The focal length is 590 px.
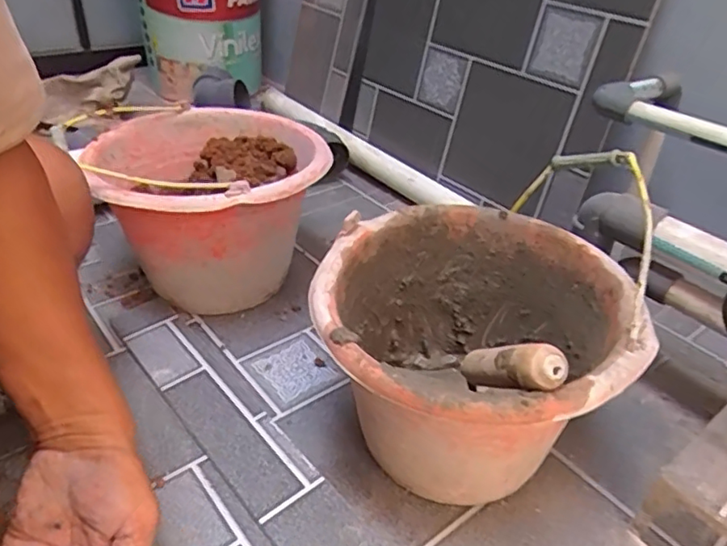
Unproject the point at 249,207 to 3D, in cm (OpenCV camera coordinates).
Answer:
(-12.6, -7.2, 64.7)

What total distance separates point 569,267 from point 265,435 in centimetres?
34.9

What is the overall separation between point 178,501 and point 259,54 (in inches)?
45.59

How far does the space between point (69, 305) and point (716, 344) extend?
756mm

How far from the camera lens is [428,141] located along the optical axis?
41.66 inches

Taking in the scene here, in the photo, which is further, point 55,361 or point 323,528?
point 323,528

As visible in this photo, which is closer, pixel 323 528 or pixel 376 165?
pixel 323 528

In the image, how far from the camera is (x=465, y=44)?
3.057 feet

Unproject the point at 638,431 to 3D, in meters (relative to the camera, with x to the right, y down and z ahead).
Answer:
(0.294, 0.170, 0.625)

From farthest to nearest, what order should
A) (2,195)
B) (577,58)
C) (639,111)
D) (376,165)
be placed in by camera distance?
(376,165), (577,58), (639,111), (2,195)

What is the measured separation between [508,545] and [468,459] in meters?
0.114

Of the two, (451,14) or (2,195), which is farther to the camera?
(451,14)

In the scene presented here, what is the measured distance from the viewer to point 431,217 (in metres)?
0.614

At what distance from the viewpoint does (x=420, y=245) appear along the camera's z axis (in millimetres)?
626

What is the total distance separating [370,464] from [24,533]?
0.297 metres

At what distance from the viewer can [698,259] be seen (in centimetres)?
57.4

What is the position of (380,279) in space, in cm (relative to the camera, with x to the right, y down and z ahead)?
(1.8, 0.6, 60.1)

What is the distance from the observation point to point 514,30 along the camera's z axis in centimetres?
85.0

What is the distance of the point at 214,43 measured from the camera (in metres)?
1.311

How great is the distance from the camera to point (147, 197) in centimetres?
61.9

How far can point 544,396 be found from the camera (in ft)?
1.333

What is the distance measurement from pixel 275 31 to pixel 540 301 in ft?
3.394

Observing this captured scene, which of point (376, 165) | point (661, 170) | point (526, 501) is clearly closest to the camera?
point (526, 501)
